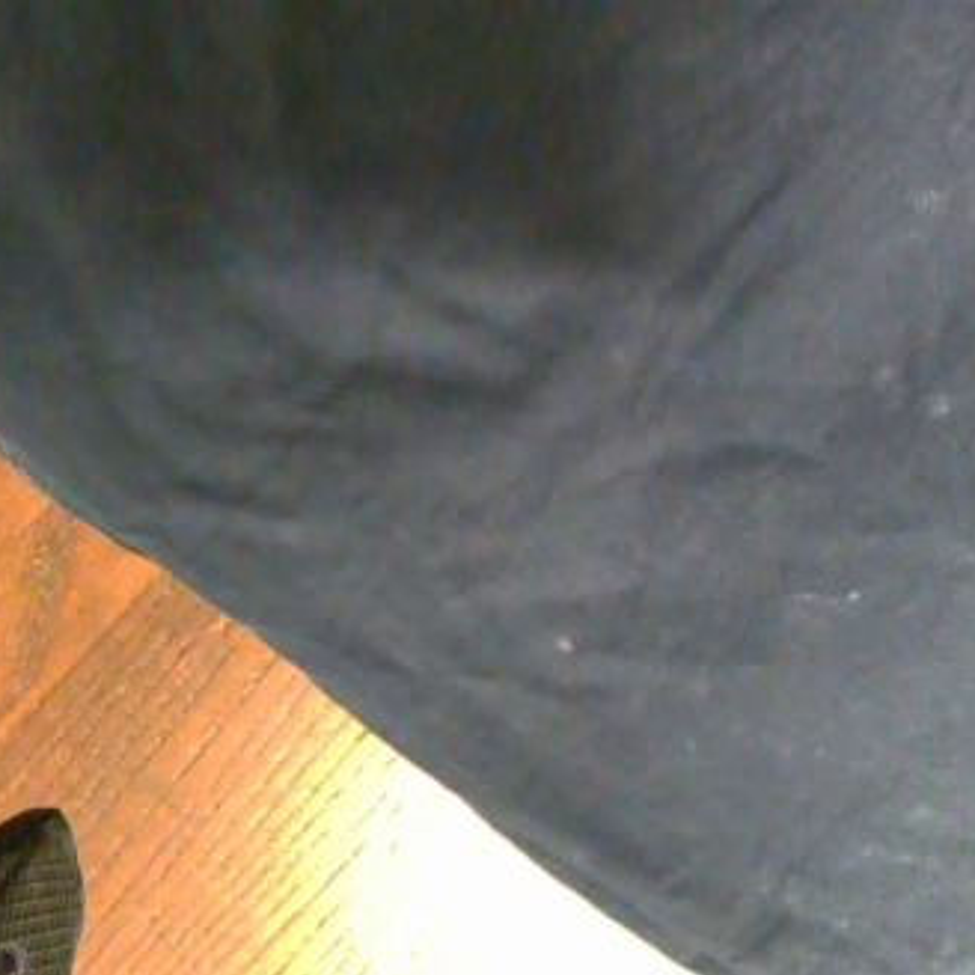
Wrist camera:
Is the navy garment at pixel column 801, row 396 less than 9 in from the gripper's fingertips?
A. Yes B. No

A

